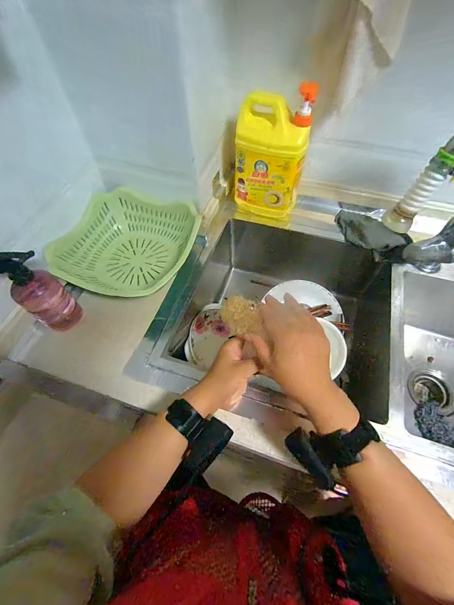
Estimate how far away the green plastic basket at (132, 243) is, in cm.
57.7
